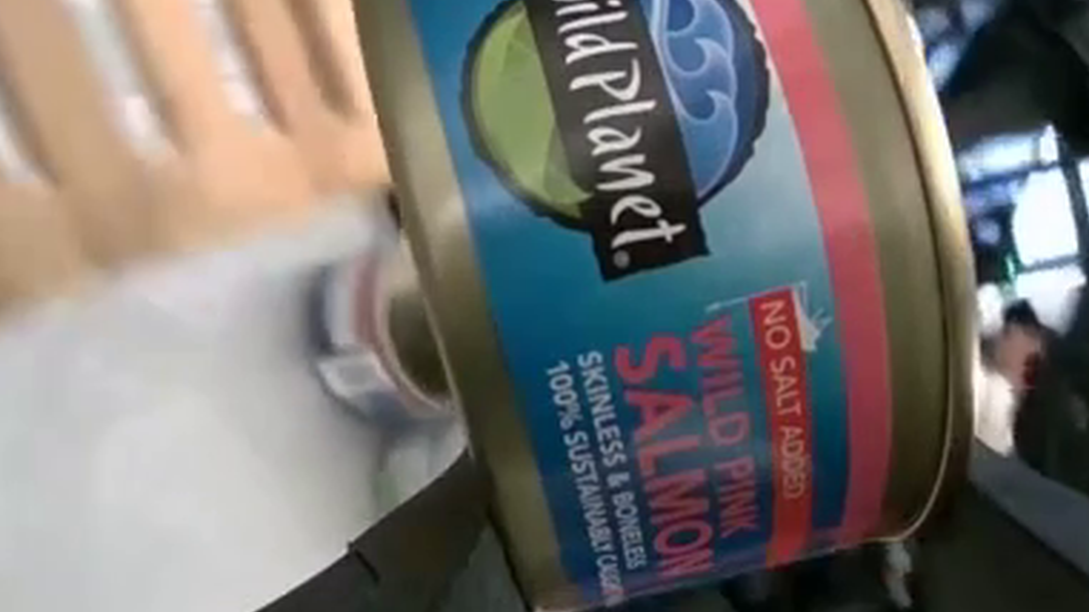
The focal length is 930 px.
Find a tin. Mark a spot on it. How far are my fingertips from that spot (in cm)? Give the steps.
Where the fingertips would meet: at (722, 480), depth ≈ 11.0 cm
Tin: at (664, 132), depth ≈ 7.2 cm
Ahead = object depth − fingertip depth = 7.2 − 11.0 = -3.8 cm
Right of the fingertips ≈ -0.8 cm
Down from the fingertips ≈ -3.3 cm
Distance = √(ahead² + right² + down²) = √((-3.8)² + (-0.8)² + (-3.3)²) = 5.1 cm
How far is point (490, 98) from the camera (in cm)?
7.3
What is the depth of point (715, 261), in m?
0.07
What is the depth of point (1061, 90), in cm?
47.1
